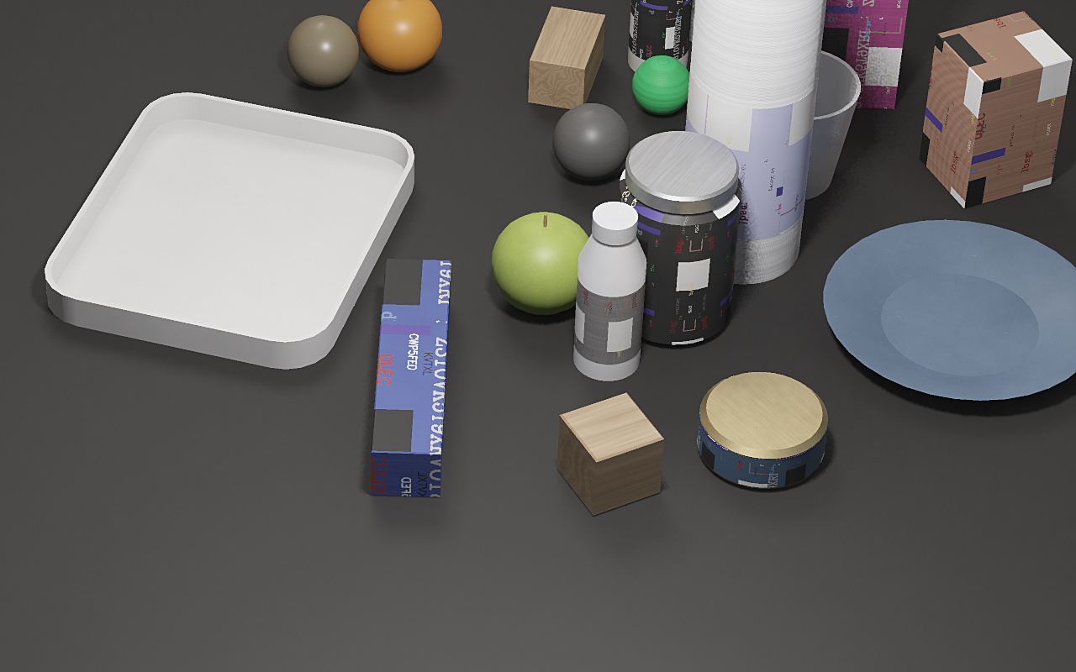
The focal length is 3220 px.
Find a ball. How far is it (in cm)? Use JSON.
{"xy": [323, 51], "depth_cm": 240.0}
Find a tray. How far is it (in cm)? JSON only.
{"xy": [232, 230], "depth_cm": 230.0}
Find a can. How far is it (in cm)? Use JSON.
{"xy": [762, 430], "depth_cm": 211.0}
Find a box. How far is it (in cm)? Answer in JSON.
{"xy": [411, 379], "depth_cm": 213.0}
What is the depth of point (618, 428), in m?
2.08
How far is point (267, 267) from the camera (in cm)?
227.0
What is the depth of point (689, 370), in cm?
220.5
